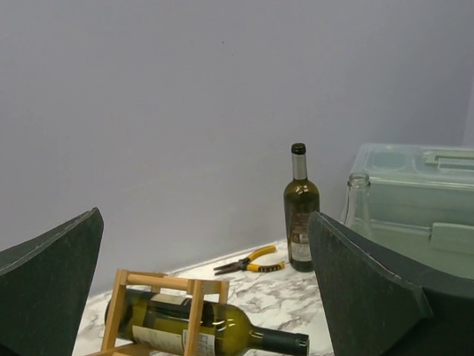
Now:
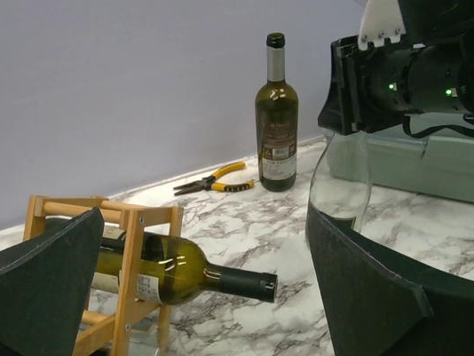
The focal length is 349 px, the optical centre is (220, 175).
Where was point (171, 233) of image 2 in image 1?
[220, 302]
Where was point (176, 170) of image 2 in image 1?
[215, 253]
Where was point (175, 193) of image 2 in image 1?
[215, 273]
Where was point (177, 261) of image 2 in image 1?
[228, 323]
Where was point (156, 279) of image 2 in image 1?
[213, 336]
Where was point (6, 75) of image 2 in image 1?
[90, 176]
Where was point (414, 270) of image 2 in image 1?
on the gripper
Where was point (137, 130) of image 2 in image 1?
[185, 218]
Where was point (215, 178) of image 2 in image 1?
[250, 259]
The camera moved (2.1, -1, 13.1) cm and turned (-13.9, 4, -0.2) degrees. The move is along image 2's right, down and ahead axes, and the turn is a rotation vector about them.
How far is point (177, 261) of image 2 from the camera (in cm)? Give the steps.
Match in image 1: (228, 323)
Lens distortion: small
Corrected for the turn = (228, 323) rotated by (13.9, -4, 0.2) degrees = (203, 231)
Shift in y = 231 − 261 = -30 px
Pixels from centre = 231 − 175 = 56 px
Depth = (focal length × move down − pixels from centre × move ahead) / shift = (349 × (-1) − 56 × 13.1) / (-30) = (-349 − 733.6) / (-30) = -1082.6 / (-30) = 36.1 cm
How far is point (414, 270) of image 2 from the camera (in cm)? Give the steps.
Match in image 1: it moves with the camera, so can't triangulate
Depth by eye ≈ 8.4 cm
